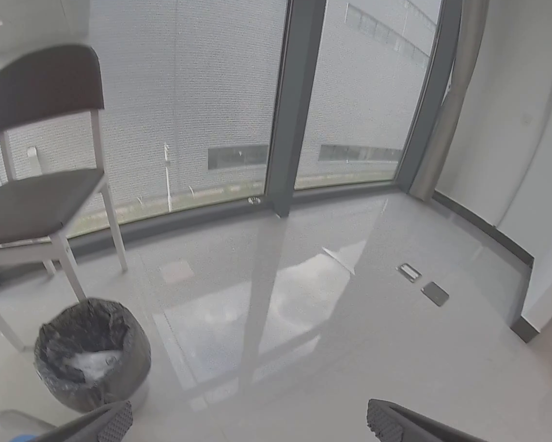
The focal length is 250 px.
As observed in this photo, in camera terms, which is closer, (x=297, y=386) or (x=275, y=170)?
(x=297, y=386)

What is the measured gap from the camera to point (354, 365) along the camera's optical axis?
2.243 ft

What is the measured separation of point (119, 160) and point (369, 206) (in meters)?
1.51

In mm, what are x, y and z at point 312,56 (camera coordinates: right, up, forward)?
(168, 726, 1047)

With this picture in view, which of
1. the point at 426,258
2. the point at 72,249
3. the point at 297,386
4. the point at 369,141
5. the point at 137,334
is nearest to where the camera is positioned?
the point at 137,334

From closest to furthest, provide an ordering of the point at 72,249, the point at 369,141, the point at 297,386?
the point at 297,386 → the point at 72,249 → the point at 369,141

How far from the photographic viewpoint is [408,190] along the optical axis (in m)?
2.24

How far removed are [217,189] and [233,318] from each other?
73.6 centimetres

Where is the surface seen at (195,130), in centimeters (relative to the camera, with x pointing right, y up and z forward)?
(-34.3, 40.9, 107.4)

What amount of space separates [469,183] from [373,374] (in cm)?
215.6

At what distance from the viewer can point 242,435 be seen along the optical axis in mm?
456

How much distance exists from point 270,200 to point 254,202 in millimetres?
108

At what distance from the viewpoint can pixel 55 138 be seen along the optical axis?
0.67 m

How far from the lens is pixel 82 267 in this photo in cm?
81.1

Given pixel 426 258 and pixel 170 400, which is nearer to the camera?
pixel 170 400

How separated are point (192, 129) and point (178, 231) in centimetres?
45.9

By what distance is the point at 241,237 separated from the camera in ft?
3.74

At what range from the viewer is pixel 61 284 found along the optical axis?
713mm

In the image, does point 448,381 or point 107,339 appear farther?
point 448,381

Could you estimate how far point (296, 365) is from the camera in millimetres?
652

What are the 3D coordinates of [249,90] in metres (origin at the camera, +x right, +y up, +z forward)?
(-0.109, 0.607, 1.134)

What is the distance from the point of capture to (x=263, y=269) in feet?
3.23

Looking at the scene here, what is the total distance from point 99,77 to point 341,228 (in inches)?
49.06
